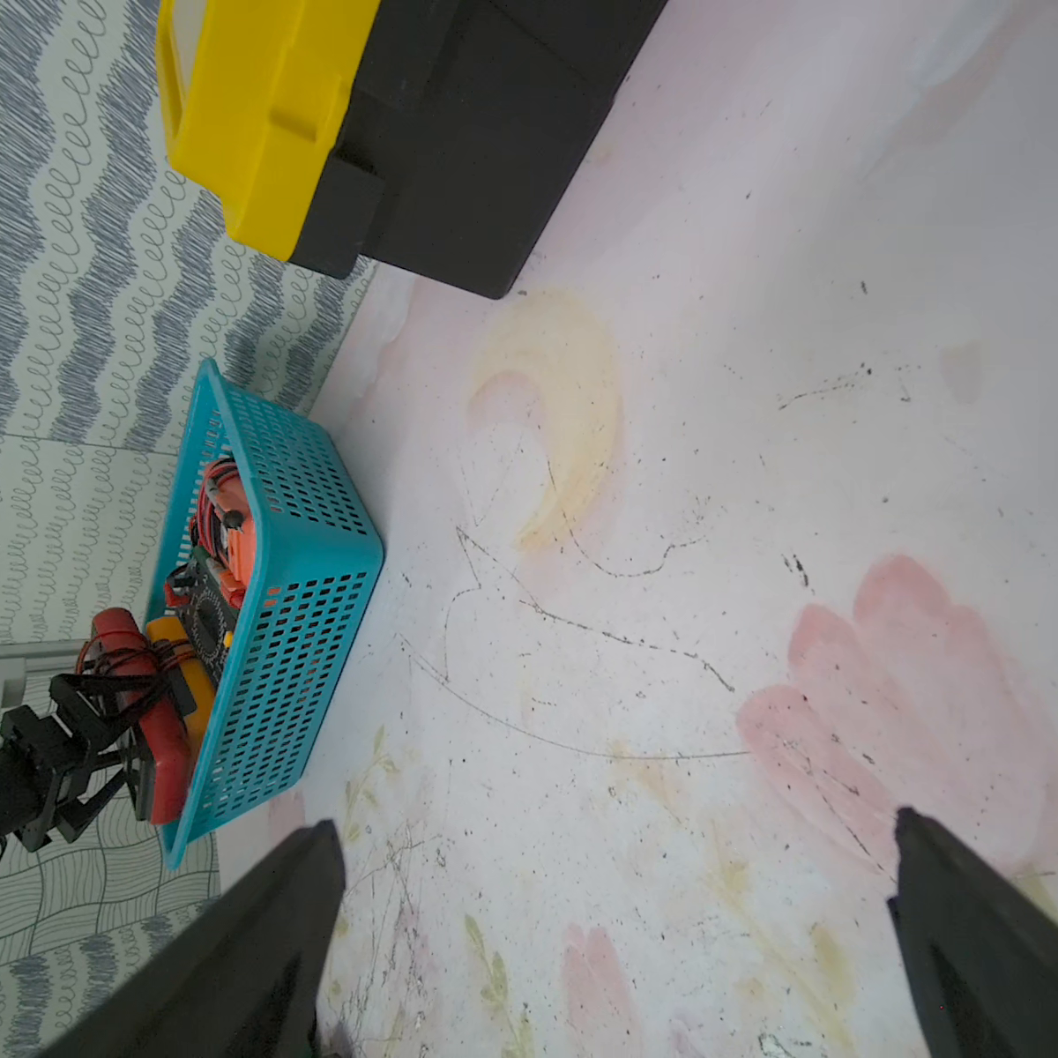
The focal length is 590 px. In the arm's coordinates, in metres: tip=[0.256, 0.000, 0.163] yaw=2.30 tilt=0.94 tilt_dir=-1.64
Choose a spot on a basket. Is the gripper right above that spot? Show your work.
Basket: pixel (317, 538)
Going straight down, the gripper lands at: (917, 728)
Gap right in the image ≈ -0.377 m
Gap up in the image ≈ 0.085 m
Image right, in the arm's axes = (cos(yaw), sin(yaw)) = (cos(2.30), sin(2.30)) = (-0.666, 0.746)
Image up, in the arm's axes = (-sin(yaw), cos(yaw)) = (-0.746, -0.666)
Move = gap right × image right + gap up × image up = -0.377 × (-0.666, 0.746) + 0.085 × (-0.746, -0.666) = (0.188, -0.338) m
Target = tip + move = (0.256, 0.000) + (0.188, -0.338) = (0.444, -0.338) m
Distance to move = √(0.188² + (-0.338)²) = 0.387 m
Lined up (within 0.02 m)? 0.387 ≥ 0.02, so no
